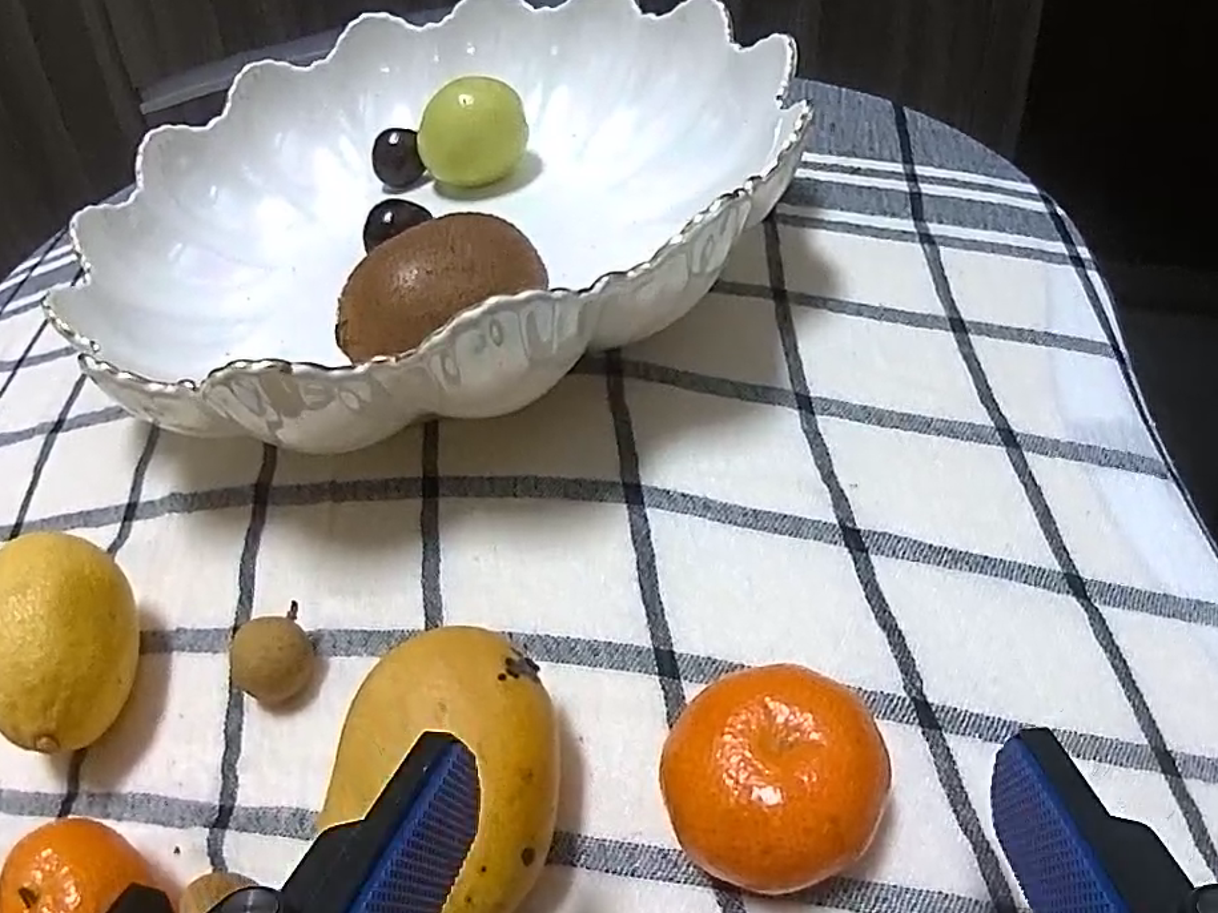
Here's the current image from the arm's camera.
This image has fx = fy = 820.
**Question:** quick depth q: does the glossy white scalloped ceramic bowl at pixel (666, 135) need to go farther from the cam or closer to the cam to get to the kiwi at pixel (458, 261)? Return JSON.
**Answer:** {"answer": "closer"}

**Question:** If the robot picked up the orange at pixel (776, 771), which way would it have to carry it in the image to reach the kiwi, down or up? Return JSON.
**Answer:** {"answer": "up"}

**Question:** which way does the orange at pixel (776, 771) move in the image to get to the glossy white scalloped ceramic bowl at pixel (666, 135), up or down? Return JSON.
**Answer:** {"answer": "up"}

